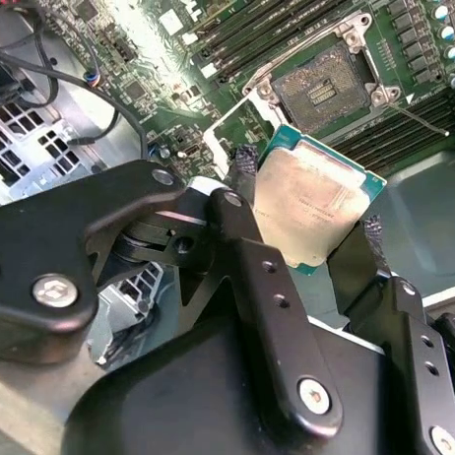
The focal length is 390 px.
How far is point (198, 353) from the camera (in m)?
0.067
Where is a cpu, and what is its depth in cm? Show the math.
Location: (312, 203)
Endpoints: (256, 174), (350, 230)
Span in pixels = √((350 - 256)² + (230 - 174)²) = 109 px
Real span ≈ 4.2 cm
Distance from the camera = focal length · real span / span in pixels = 390 · 4.2 / 109 = 15.0 cm
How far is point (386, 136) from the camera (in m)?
0.309
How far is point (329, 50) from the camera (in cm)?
27.3
